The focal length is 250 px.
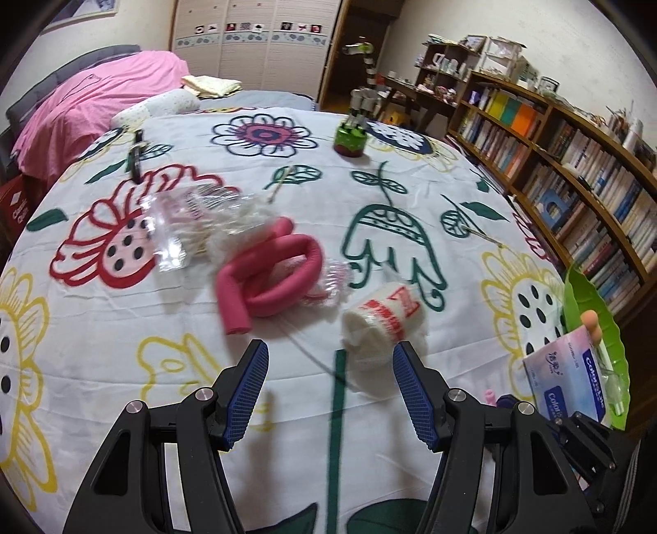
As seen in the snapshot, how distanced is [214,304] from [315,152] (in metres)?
0.235

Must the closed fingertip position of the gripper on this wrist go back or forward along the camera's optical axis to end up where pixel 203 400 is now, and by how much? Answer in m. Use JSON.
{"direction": "back", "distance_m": 0.060}

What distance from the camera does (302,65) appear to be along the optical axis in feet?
7.870

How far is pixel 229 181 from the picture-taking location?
0.223 metres

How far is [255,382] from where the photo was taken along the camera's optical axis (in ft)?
0.320

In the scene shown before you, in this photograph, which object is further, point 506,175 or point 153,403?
point 506,175

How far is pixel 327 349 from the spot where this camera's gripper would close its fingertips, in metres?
0.020

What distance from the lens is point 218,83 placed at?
5.082 feet

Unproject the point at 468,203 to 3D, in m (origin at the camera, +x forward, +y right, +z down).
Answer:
(0.311, 0.199, -0.107)

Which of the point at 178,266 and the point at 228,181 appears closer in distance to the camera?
the point at 178,266

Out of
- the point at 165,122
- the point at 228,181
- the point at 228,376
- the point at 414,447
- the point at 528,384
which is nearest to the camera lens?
the point at 228,376

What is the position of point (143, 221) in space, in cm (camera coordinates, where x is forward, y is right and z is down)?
(17.3, -16.2, -5.0)

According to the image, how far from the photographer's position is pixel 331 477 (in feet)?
0.340

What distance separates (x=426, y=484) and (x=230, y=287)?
165mm

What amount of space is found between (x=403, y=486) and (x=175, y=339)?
0.526 feet

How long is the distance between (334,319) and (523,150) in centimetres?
137.9

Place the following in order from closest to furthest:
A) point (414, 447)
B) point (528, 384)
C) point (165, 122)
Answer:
point (414, 447) → point (528, 384) → point (165, 122)

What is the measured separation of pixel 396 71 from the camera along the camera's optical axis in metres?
2.818

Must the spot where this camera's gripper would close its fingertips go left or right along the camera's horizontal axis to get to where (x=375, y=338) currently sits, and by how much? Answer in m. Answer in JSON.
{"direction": "right", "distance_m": 0.024}

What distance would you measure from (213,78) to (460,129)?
6.892 ft

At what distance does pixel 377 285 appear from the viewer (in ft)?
0.611

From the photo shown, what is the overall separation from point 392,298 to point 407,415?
0.240 ft

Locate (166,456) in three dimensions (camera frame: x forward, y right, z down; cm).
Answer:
(8.8, -8.7, 9.4)

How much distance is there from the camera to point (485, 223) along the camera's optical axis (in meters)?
0.291

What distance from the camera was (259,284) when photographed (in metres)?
0.149

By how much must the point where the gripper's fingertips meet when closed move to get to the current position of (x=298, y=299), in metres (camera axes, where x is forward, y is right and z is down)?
(0.021, -0.018, -0.023)

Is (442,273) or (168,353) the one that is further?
(442,273)
